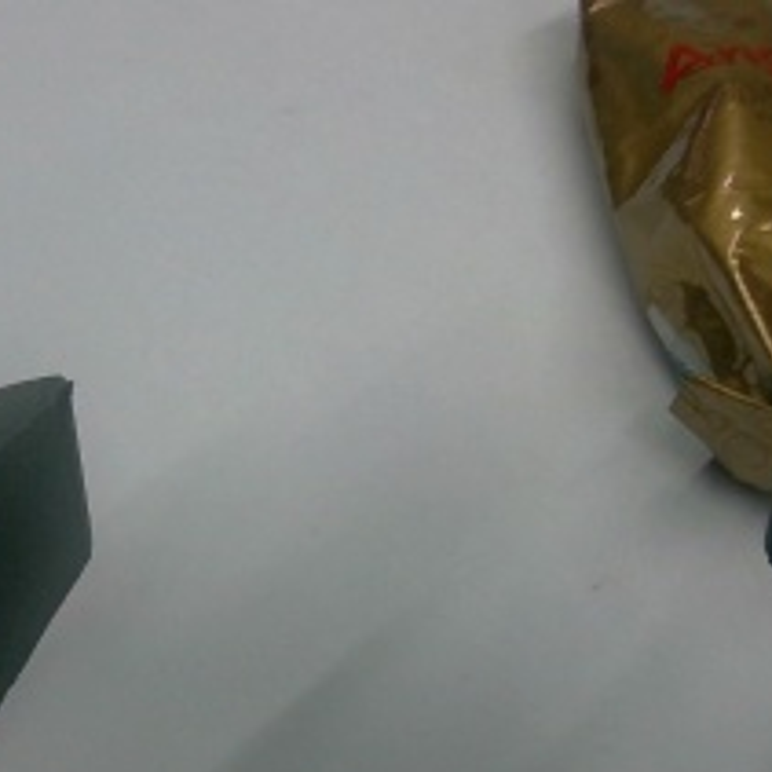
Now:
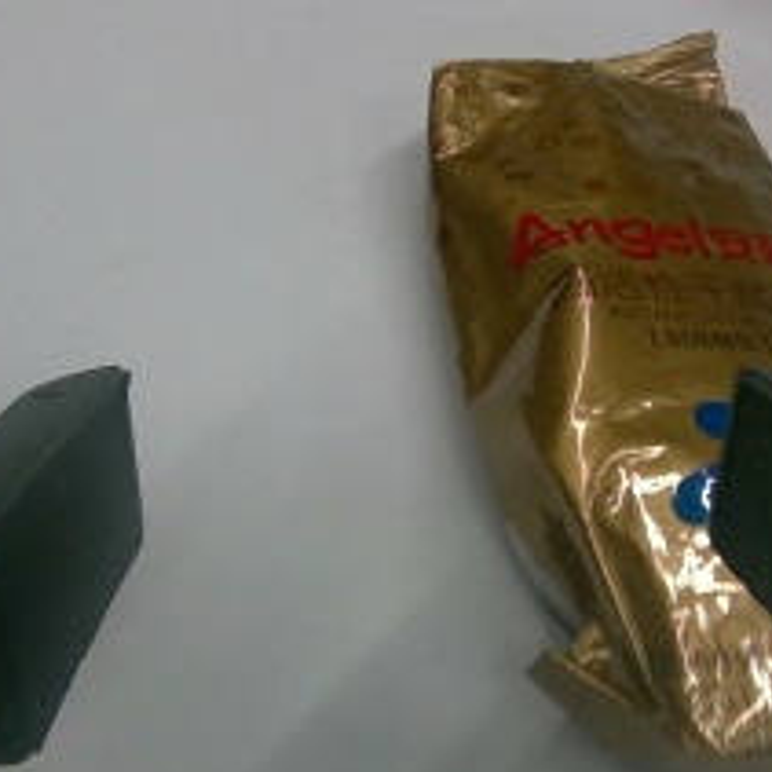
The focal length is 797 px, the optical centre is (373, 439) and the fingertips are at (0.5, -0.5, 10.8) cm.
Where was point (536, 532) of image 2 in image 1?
[675, 304]
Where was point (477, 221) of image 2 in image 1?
[627, 57]
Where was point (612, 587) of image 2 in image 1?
[757, 317]
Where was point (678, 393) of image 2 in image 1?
out of view
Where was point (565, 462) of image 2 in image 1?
[714, 227]
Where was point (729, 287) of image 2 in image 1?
out of view
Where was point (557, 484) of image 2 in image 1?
[705, 247]
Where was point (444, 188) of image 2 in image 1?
[595, 34]
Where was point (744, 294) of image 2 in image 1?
out of view
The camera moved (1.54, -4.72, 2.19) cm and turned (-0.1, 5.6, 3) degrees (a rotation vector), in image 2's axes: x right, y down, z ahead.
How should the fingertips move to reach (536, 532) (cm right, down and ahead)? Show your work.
Same point in image 1: (675, 304)
Lens distortion: small
Corrected for the turn = (675, 304) rotated by (0.1, -5.6, -3) degrees = (582, 294)
Disparity in y = 294 - 532 = -238 px
Pixels from centre = 294 - 439 = -145 px
Depth = (focal length * move down - pixels from centre * move ahead) / disparity = (797 * (-4.72) - (-145) * 2.19) / (-238) = (-3761.84 - (-317.55)) / (-238) = -3444.29 / (-238) = 14.5 cm
Right of the camera = (x - centre x) * depth / focal length = (536 - 373) * 14.5 / 797 = 3.0 cm
Down from the camera = (y - centre y) * depth / focal length = (532 - 439) * 14.5 / 797 = 1.7 cm
Offset = (right, down, depth) - fingertips = (3.0, 1.7, 14.5) - (0.5, -0.5, 10.8) = (2.5, 2.2, 3.7) cm
Would the fingertips close on that exact spot? no
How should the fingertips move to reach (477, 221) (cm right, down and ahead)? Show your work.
Same point in image 1: (627, 57)
Lens distortion: small
Corrected for the turn = (627, 57) rotated by (0.1, -5.6, -3) degrees = (524, 54)
Disparity in y = 54 - 221 = -167 px
Pixels from centre = 54 - 439 = -385 px
Depth = (focal length * move down - pixels from centre * move ahead) / disparity = (797 * (-4.72) - (-385) * 2.19) / (-167) = (-3761.84 - (-843.15)) / (-167) = -2918.69 / (-167) = 17.5 cm
Right of the camera = (x - centre x) * depth / focal length = (477 - 373) * 17.5 / 797 = 2.3 cm
Down from the camera = (y - centre y) * depth / focal length = (221 - 439) * 17.5 / 797 = -4.8 cm
Offset = (right, down, depth) - fingertips = (2.3, -4.8, 17.5) - (0.5, -0.5, 10.8) = (1.8, -4.3, 6.7) cm
Would the fingertips close on that exact spot? no
